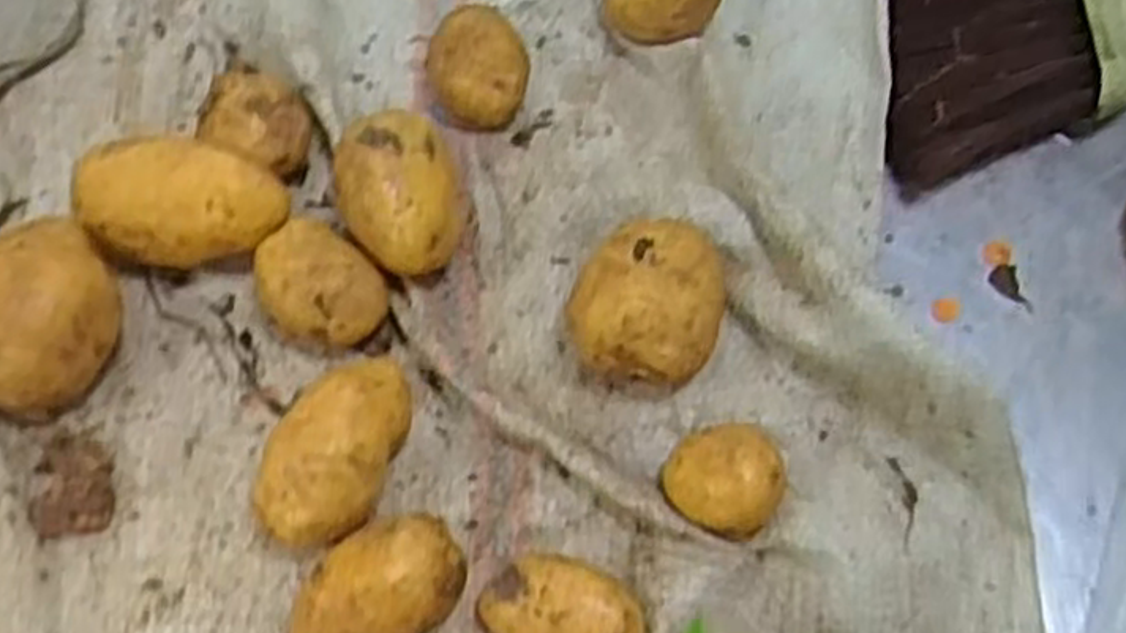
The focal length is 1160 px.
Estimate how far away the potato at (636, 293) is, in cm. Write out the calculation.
Opposite edges: (646, 217), (646, 386)
Actual size ≈ 7.6 cm
Size in pixels = 386 - 217 = 169 px
Distance from the camera = focal length * actual size / size in pixels = 1160 * 7.6 / 169 = 52.2 cm
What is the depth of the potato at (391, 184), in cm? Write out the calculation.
Opposite edges: (403, 110), (403, 279)
Actual size ≈ 7.8 cm
Size in pixels = 279 - 110 = 169 px
Distance from the camera = focal length * actual size / size in pixels = 1160 * 7.8 / 169 = 53.5 cm
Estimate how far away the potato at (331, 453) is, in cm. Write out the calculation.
Opposite edges: (379, 356), (293, 551)
Actual size ≈ 9.2 cm
Size in pixels = sqrt((379 - 293)^2 + (551 - 356)^2) = 213 px
Distance from the camera = focal length * actual size / size in pixels = 1160 * 9.2 / 213 = 50.1 cm
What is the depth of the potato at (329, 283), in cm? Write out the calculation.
Opposite edges: (267, 236), (364, 341)
Actual size ≈ 6.5 cm
Size in pixels = sqrt((364 - 267)^2 + (341 - 236)^2) = 143 px
Distance from the camera = focal length * actual size / size in pixels = 1160 * 6.5 / 143 = 52.7 cm
